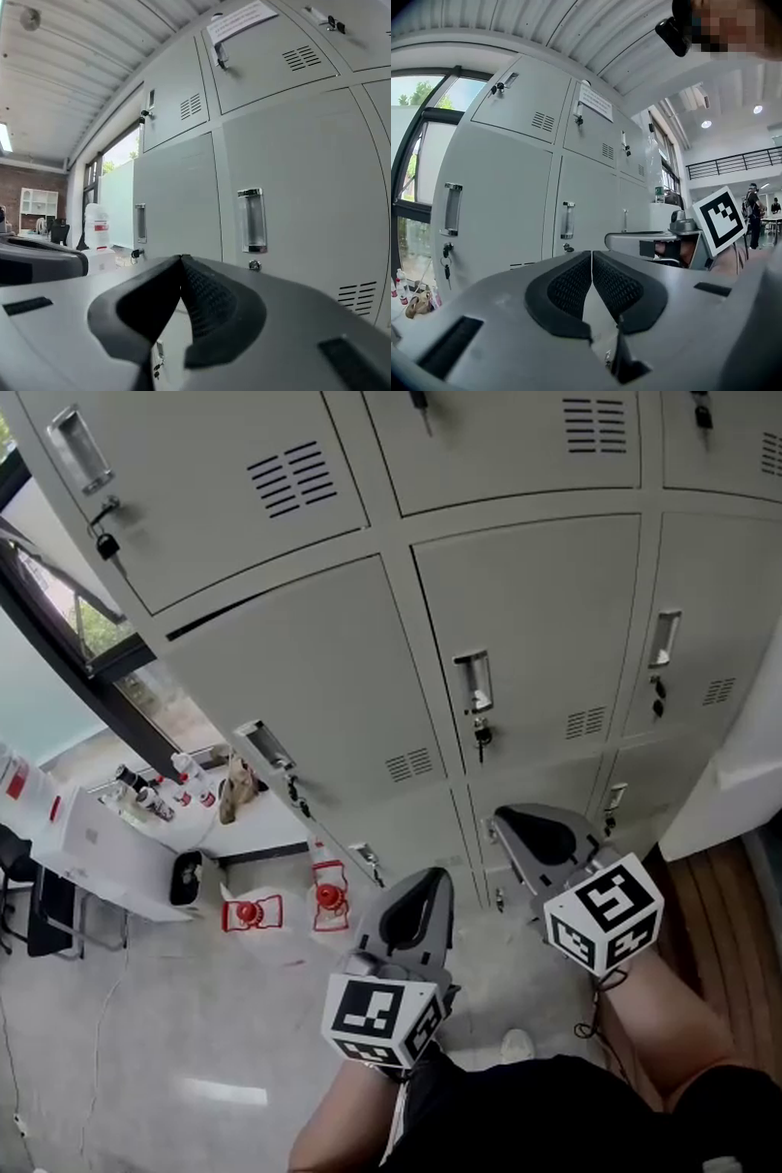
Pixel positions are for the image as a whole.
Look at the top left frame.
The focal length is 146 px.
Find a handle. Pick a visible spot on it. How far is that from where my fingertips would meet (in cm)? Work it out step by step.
Where the fingertips would meet: pixel (173, 252), depth ~ 10.7 cm
Handle: pixel (250, 220), depth ~ 23.8 cm
Ahead = object depth - fingertip depth = 23.8 - 10.7 = 13.1 cm
Right of the fingertips ~ 12.4 cm
Down from the fingertips ~ 1.0 cm
Total distance = sqrt(ahead**2 + right**2 + down**2) = sqrt(13.1**2 + 12.4**2 + 1.0**2) = 18.1 cm
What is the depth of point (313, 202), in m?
0.178
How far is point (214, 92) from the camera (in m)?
0.325
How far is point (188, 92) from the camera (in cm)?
38.4
